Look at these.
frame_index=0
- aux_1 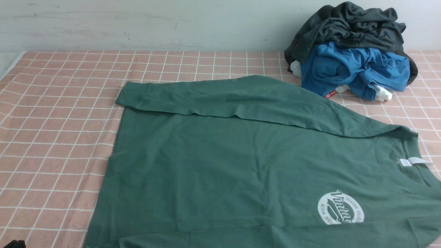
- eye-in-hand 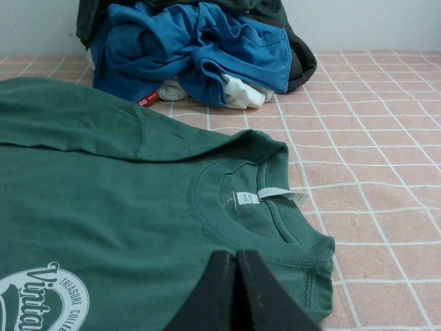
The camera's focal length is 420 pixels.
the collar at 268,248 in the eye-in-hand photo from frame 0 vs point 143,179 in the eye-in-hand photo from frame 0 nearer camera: collar at 268,248 in the eye-in-hand photo from frame 0
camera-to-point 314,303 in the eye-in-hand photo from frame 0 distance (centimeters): 28.5
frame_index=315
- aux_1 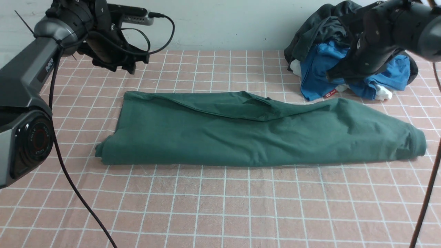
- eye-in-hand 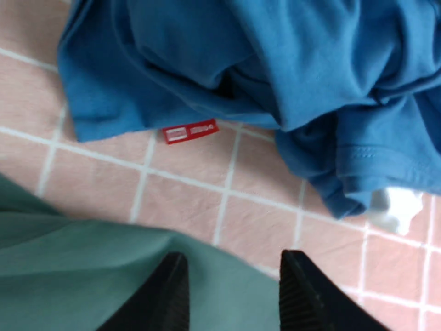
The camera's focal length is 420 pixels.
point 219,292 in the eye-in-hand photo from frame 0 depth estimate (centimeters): 9.0
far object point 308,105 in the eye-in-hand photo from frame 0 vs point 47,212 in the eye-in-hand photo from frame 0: point 308,105 in the eye-in-hand photo from frame 0
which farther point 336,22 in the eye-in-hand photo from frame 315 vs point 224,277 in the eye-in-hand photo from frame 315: point 224,277 in the eye-in-hand photo from frame 315
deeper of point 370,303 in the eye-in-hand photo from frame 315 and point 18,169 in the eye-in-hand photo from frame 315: point 370,303 in the eye-in-hand photo from frame 315
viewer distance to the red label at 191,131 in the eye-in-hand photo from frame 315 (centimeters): 23.0
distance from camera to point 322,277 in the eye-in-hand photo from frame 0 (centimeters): 30.1
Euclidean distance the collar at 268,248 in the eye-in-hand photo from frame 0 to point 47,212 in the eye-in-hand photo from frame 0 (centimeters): 19.3
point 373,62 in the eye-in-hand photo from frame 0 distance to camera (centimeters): 71.8
